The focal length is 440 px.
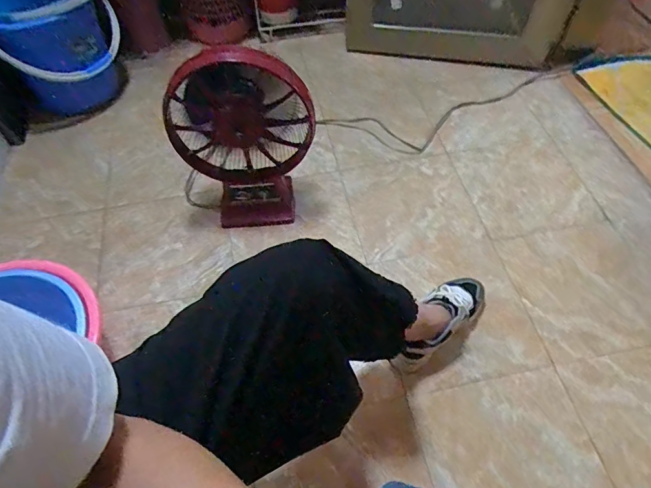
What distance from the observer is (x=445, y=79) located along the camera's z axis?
1239 millimetres

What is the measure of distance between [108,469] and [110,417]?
4.3 cm

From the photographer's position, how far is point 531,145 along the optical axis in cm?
116.0

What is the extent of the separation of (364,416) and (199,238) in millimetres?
557

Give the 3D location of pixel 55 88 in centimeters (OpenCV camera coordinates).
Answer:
(-76.3, -44.2, 125.4)

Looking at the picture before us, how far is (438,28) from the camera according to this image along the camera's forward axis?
139.9 cm

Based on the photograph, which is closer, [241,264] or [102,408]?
[102,408]

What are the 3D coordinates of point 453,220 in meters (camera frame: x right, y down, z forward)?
(0.306, -0.056, 1.055)

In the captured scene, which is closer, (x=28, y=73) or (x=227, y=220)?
(x=227, y=220)

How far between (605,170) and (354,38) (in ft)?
2.698

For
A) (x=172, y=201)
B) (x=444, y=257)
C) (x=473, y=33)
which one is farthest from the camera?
(x=473, y=33)

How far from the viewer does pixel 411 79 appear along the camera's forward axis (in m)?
1.304

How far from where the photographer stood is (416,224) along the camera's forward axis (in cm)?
105.0

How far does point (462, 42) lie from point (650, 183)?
70.0 centimetres

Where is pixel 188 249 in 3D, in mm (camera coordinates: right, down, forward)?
(-326, 13, 1052)

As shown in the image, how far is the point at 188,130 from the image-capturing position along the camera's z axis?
926 mm

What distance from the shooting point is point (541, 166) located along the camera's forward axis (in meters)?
1.142

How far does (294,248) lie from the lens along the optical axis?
543 mm

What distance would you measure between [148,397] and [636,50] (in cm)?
153.8

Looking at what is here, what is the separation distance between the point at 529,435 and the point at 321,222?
1.999ft

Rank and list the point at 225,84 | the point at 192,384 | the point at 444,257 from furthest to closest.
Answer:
the point at 444,257
the point at 225,84
the point at 192,384

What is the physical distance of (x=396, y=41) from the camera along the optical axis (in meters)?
1.434

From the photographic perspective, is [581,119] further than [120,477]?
Yes
